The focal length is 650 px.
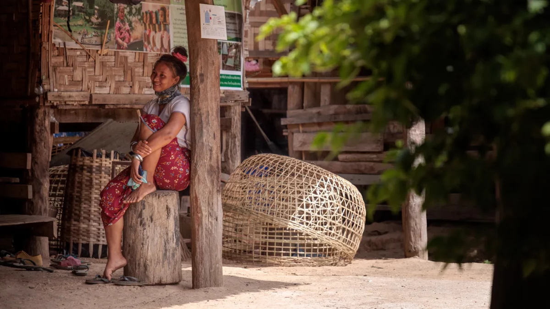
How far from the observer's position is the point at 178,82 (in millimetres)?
5445

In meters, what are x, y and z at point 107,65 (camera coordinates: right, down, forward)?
(-1.90, -1.01, 7.32)

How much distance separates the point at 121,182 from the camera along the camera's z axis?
210 inches

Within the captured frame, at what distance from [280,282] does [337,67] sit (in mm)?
5784

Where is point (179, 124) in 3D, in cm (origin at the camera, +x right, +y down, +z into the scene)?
(-77, -25, 525)

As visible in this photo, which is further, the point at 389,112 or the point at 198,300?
the point at 198,300

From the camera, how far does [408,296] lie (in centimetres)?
550

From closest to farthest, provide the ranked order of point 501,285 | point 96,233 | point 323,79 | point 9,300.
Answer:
1. point 501,285
2. point 9,300
3. point 96,233
4. point 323,79

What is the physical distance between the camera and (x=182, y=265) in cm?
693

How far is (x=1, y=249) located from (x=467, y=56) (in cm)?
662

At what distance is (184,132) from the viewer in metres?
5.45

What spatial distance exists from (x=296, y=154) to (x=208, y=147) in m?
7.53

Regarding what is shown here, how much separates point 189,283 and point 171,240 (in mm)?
454

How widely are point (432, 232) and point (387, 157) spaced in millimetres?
9695

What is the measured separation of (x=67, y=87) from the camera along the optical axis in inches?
281

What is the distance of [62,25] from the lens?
23.2 ft

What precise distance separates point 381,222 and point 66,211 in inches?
244

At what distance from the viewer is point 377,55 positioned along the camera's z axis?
155 cm

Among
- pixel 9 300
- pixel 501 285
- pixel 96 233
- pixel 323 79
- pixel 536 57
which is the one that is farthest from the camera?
pixel 323 79

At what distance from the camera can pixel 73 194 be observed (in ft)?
24.3

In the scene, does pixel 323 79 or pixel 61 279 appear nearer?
pixel 61 279

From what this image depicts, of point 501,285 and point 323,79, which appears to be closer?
point 501,285

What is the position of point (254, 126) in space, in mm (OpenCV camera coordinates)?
(-509, -709, 16109)
